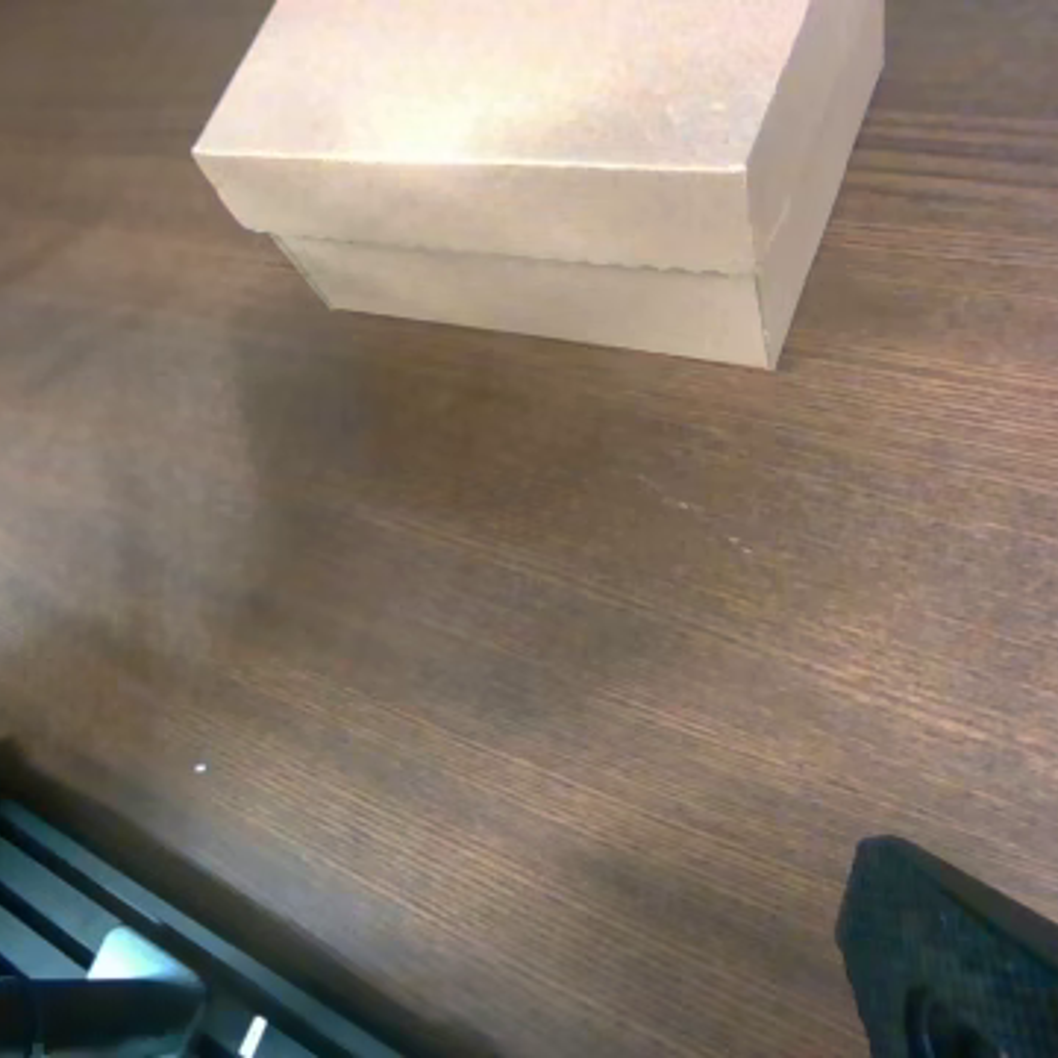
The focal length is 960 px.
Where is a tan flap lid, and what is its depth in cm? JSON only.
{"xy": [559, 130], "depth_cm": 27.0}
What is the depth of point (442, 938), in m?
0.298
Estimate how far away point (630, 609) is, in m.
0.313
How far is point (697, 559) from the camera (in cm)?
31.0
